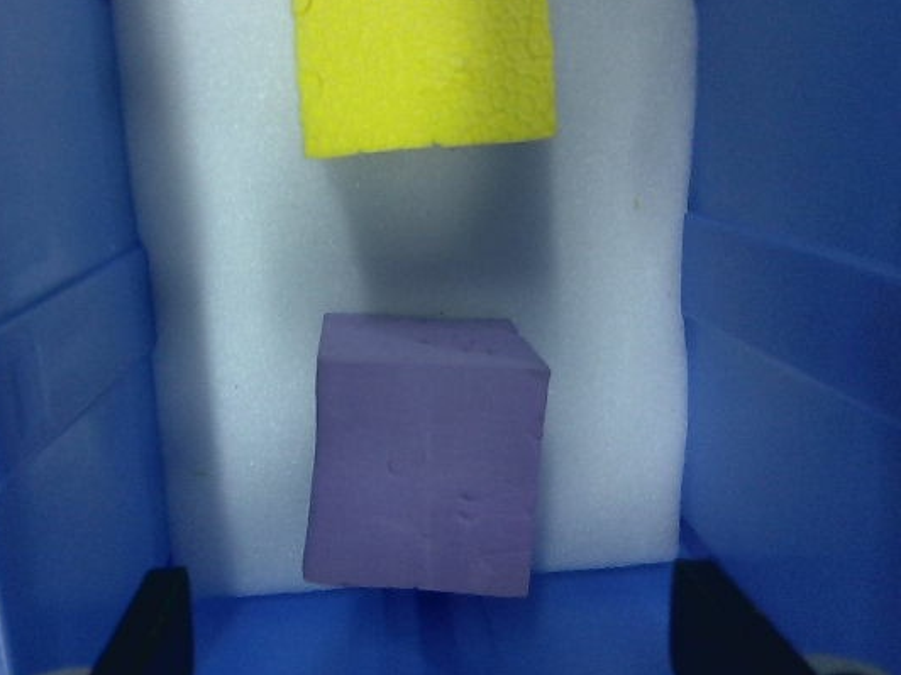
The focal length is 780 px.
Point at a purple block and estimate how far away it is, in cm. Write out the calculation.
Location: (429, 403)
Endpoints: (317, 445), (537, 460)
Apparent size = sqrt((537 - 317)**2 + (460 - 445)**2) = 221 px
True size ~ 5.4 cm
Depth = focal length * true size / apparent size = 780 * 5.4 / 221 = 19.1 cm
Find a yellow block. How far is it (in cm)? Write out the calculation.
Location: (424, 46)
Endpoints: (297, 26), (547, 12)
Apparent size = sqrt((547 - 297)**2 + (26 - 12)**2) = 250 px
True size ~ 5.4 cm
Depth = focal length * true size / apparent size = 780 * 5.4 / 250 = 16.8 cm
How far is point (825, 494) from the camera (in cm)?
18.2
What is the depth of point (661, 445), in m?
0.257
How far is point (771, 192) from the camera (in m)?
0.197
